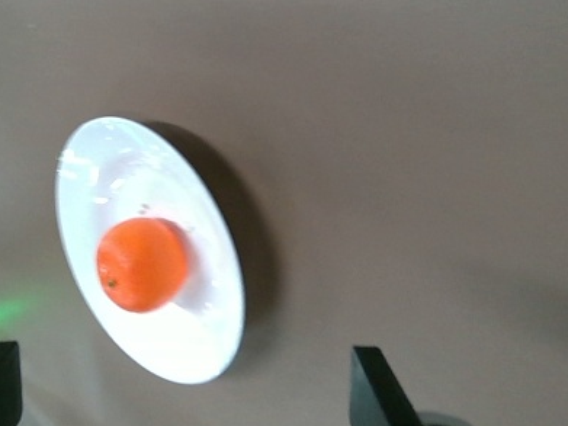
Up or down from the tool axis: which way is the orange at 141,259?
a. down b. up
a. down
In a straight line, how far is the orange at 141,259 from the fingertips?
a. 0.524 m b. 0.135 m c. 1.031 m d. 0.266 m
d. 0.266 m
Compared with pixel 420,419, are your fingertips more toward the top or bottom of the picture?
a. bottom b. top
b. top
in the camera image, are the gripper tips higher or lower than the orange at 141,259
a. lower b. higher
a. lower
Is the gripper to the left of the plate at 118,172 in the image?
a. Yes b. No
b. No
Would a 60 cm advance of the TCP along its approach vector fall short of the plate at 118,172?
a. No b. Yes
a. No
